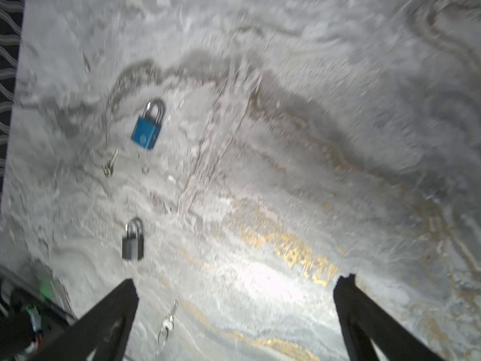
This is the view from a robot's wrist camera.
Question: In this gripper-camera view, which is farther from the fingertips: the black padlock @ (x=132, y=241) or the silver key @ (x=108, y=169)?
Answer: the silver key

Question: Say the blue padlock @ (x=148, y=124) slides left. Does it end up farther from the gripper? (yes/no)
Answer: yes

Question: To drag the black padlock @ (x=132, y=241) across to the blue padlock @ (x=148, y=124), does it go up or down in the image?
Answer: up

